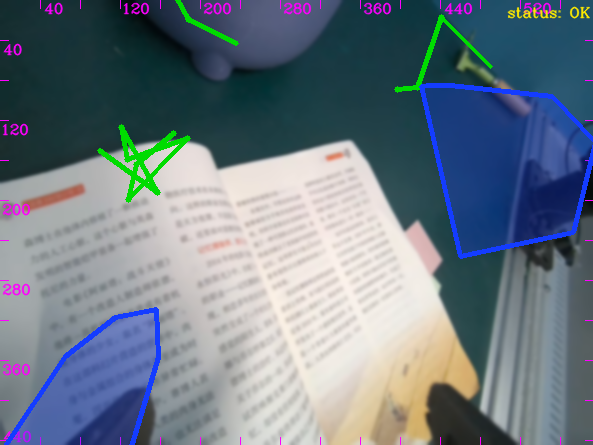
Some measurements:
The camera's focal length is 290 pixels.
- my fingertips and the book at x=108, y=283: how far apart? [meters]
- 0.115 m
